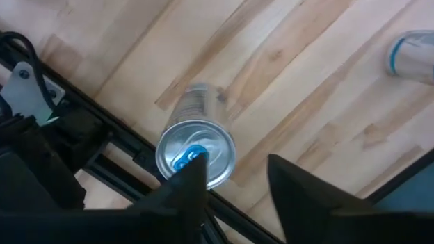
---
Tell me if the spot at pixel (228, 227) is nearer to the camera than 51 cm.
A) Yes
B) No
A) Yes
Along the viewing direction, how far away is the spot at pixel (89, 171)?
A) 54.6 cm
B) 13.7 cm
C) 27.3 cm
C) 27.3 cm
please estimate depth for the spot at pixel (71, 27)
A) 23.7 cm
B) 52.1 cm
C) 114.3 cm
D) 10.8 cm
A) 23.7 cm
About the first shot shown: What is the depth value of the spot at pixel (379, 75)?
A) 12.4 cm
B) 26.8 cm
B) 26.8 cm
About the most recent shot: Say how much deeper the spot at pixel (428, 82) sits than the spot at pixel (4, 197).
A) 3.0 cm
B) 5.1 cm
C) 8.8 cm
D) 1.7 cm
C) 8.8 cm
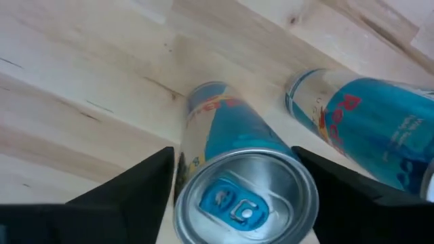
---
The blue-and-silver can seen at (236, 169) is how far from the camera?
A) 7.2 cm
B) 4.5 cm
A) 7.2 cm
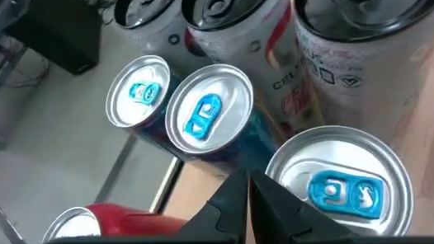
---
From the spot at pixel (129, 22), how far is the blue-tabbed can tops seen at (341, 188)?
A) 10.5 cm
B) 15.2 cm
B) 15.2 cm
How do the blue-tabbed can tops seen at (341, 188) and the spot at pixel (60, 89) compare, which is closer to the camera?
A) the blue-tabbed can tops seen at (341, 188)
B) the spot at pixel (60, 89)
A) the blue-tabbed can tops seen at (341, 188)
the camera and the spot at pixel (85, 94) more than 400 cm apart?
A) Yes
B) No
B) No
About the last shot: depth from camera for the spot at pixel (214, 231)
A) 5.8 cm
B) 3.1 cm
A) 5.8 cm
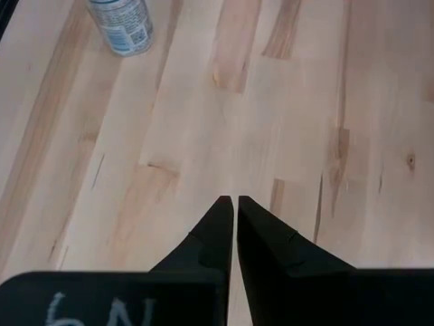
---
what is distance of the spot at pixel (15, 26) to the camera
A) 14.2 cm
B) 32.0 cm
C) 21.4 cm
B) 32.0 cm
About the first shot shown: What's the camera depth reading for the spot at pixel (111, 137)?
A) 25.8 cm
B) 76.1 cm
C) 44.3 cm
A) 25.8 cm
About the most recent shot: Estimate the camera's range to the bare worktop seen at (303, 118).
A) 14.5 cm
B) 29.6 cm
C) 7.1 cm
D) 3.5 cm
B) 29.6 cm
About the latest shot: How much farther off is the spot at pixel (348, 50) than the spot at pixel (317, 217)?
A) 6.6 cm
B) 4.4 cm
B) 4.4 cm
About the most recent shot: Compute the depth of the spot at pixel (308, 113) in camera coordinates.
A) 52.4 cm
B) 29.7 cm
B) 29.7 cm
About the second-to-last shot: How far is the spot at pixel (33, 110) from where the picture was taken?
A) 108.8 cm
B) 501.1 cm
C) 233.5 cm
C) 233.5 cm
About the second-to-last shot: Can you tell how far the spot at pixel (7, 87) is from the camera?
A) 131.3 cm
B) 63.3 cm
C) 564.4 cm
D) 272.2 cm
D) 272.2 cm
